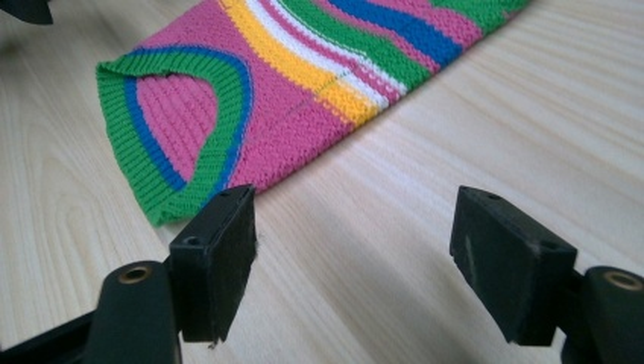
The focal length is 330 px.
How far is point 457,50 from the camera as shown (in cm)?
15.7

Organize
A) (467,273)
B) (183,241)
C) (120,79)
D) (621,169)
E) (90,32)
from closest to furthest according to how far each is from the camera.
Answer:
(183,241)
(467,273)
(621,169)
(120,79)
(90,32)

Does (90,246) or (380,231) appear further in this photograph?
(90,246)

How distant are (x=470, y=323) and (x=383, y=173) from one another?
6.5cm

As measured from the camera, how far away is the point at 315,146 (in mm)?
148

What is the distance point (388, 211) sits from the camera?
5.28 inches

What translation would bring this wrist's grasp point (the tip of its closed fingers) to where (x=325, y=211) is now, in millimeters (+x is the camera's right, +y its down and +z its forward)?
(-7, 6, 29)

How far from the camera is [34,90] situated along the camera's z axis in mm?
246

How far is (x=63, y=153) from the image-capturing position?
202mm

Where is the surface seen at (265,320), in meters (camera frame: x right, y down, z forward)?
(-0.022, 0.053, 0.126)

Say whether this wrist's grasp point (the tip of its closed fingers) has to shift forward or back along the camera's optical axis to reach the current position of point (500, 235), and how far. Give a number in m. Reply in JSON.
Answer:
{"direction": "back", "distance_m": 0.039}

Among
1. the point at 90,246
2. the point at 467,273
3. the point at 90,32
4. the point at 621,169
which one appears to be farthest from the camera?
the point at 90,32

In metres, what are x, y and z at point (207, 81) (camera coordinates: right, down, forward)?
(-0.068, -0.060, 0.196)

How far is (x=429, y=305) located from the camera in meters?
0.115

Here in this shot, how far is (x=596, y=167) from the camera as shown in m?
0.122

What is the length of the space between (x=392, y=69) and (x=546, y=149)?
7.5 centimetres

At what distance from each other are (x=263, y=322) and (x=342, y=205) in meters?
0.055

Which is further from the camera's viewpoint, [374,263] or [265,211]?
[265,211]

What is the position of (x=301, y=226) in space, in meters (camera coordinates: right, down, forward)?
(-0.009, 0.019, 0.141)

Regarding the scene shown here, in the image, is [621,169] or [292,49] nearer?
[621,169]

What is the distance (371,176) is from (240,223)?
0.075 metres

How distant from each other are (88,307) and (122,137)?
9.4 centimetres

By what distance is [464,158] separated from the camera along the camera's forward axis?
137 millimetres

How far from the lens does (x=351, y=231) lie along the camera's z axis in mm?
134

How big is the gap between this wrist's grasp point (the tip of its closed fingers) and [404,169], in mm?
41

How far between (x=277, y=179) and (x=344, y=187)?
0.030 meters

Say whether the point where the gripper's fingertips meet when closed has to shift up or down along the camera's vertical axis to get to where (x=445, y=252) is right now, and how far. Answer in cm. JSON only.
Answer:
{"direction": "down", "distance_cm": 2.0}
